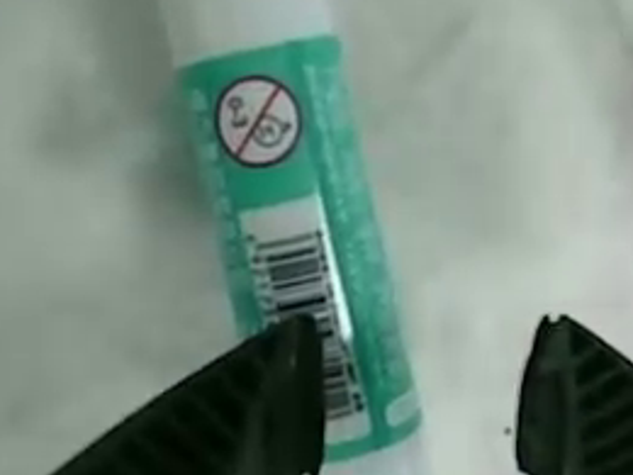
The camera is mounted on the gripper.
Measure how far pixel (629,390) and the green-and-white glue stick at (283,259) are from each other. A rough figure will do. Answer: 5 cm
Measure how far pixel (381,437) and pixel (30,473) are from each other. A rough figure will do. Answer: 5 cm
Measure how far pixel (451,252) and pixel (595,176) are from each other. A rough figure will do. Answer: 2 cm
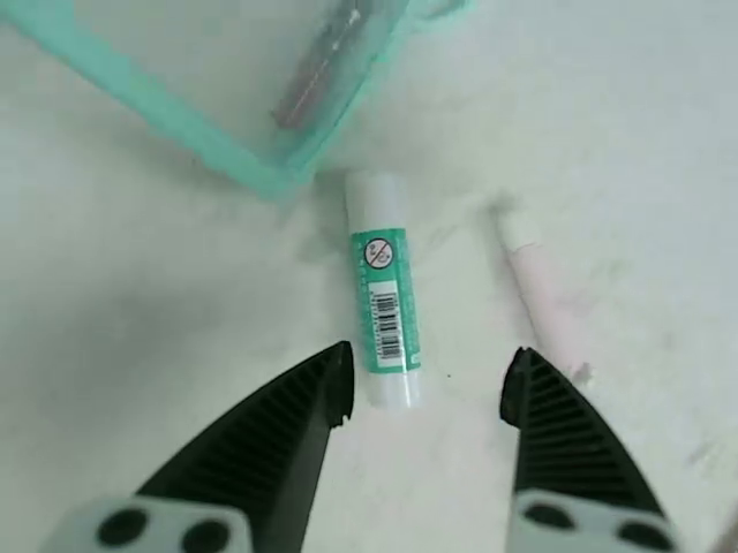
Measure how far the glue stick at (383,305) and pixel (731,355) are from each other. A rough figure will do. Answer: 15 cm
Measure how far pixel (148,427) and pixel (486,356) are from each other. A rough figure will do. Answer: 13 cm
Measure how far pixel (480,66) and pixel (406,22) are from each other. A rough figure will do. Answer: 3 cm
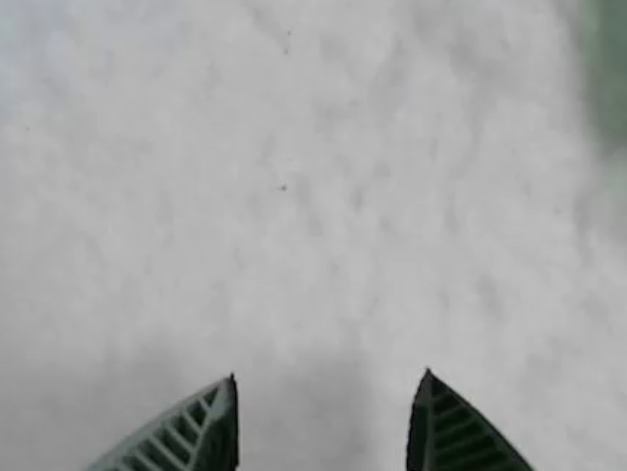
Measure how far pixel (602,165) and pixel (219,30) are from each other. A rough figure will do. Answer: 9 cm
Measure how far pixel (298,223) and pixel (513,163) are from each other. A rough figure will do. Answer: 5 cm
Measure how far pixel (326,429) and pixel (94,286) are from each other. A rough figure will do. Answer: 6 cm
